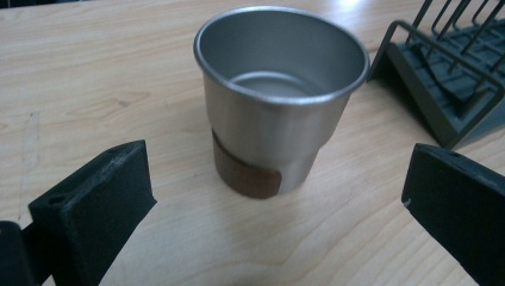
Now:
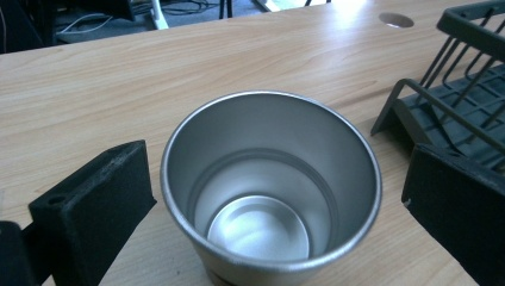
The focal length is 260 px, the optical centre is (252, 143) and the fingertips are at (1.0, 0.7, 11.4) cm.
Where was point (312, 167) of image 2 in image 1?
[313, 82]
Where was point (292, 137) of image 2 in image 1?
[296, 56]
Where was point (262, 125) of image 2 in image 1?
[270, 44]
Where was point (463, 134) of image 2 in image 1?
[447, 73]
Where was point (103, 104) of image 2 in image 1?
[121, 49]
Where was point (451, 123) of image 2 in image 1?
[438, 65]
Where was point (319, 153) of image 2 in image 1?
[319, 66]
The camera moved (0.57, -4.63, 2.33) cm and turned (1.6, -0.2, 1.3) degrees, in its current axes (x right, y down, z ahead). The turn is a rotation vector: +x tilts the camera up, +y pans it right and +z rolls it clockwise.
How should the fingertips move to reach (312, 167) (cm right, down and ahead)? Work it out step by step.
In image 1: (313, 82)
Lens distortion: small
Without the rotation = (313, 82) rotated by (-1.6, 0.2, -1.3) degrees = (312, 88)
Shift in y = 88 - 167 = -79 px
Pixels from centre = 88 - 143 = -55 px
Depth = (focal length × move down - pixels from centre × move ahead) / shift = (260 × (-4.63) - (-55) × 2.33) / (-79) = (-1203.8 - (-128.15)) / (-79) = -1075.65 / (-79) = 13.6 cm
Right of the camera = (x - centre x) × depth / focal length = (312 - 252) × 13.6 / 260 = 3.1 cm
Down from the camera = (y - centre y) × depth / focal length = (167 - 143) × 13.6 / 260 = 1.3 cm
Offset = (right, down, depth) - fingertips = (3.1, 1.3, 13.6) - (1.0, 0.7, 11.4) = (2.1, 0.6, 2.2) cm
Is that point where the fingertips would close? no
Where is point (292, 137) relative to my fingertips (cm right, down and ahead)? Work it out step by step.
In image 1: (296, 56)
Lens distortion: small
Without the rotation = (296, 56) rotated by (-1.6, 0.2, -1.3) degrees = (295, 63)
Shift in y = 63 - 137 = -74 px
Pixels from centre = 63 - 143 = -80 px
Depth = (focal length × move down - pixels from centre × move ahead) / shift = (260 × (-4.63) - (-80) × 2.33) / (-74) = (-1203.8 - (-186.4)) / (-74) = -1017.4 / (-74) = 13.7 cm
Right of the camera = (x - centre x) × depth / focal length = (292 - 252) × 13.7 / 260 = 2.1 cm
Down from the camera = (y - centre y) × depth / focal length = (137 - 143) × 13.7 / 260 = -0.3 cm
Offset = (right, down, depth) - fingertips = (2.1, -0.3, 13.7) - (1.0, 0.7, 11.4) = (1.1, -1.0, 2.3) cm
Is that point where the fingertips would close? no
